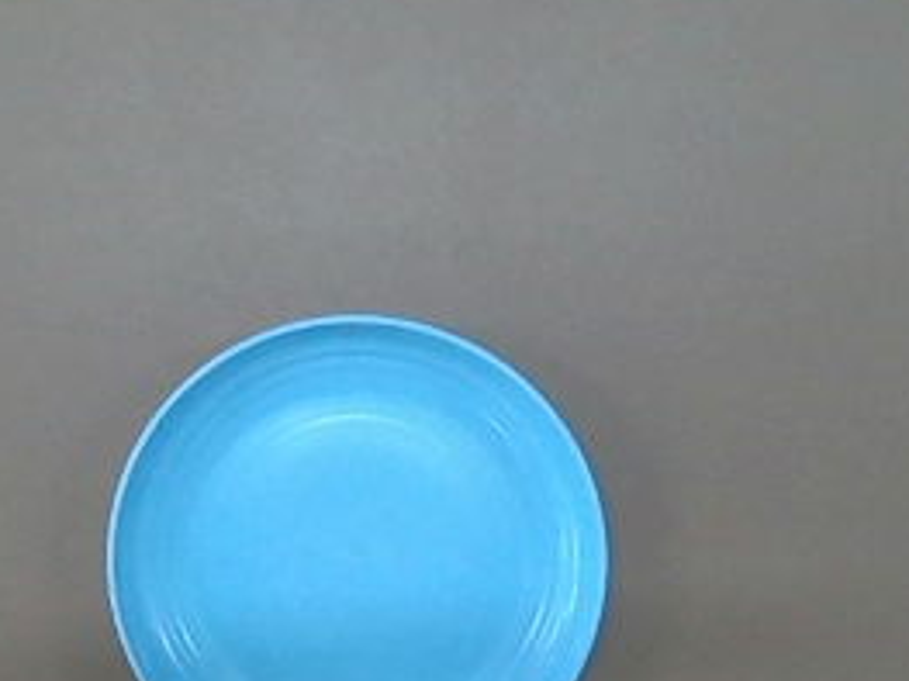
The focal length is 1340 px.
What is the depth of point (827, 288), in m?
0.53
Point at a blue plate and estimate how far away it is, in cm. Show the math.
Pixel: (357, 544)
Endpoints: (108, 560), (606, 560)
Apparent size = 606 - 108 = 498 px
Physical size ≈ 19.6 cm
Distance from the camera = focal length * physical size / apparent size = 1340 * 19.6 / 498 = 52.7 cm
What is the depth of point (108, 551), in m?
0.53
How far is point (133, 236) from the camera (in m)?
0.54
